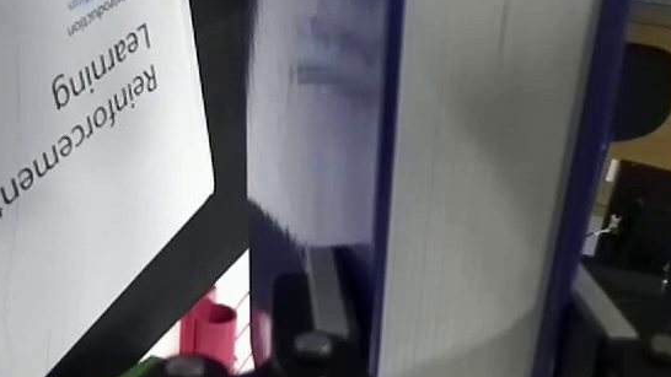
How far is the surface at x=438, y=12 from me, looking through this camera in centimeters? Digits only. Answer: 12.6
I'm wondering how far the surface at x=386, y=209 is from the surface at x=68, y=210. Give it in centimeters. Digits only. Answer: 20.9
Depth to the surface at x=393, y=101, please. Give it in centimeters. Digits only. Answer: 13.1
i need the depth for the surface at x=377, y=264
Give it in centimeters. Digits only. Answer: 14.1
Measure how far the surface at x=531, y=189 and the surface at x=551, y=65 are from each other. Give it in centimeters. Digits only. Answer: 2.1
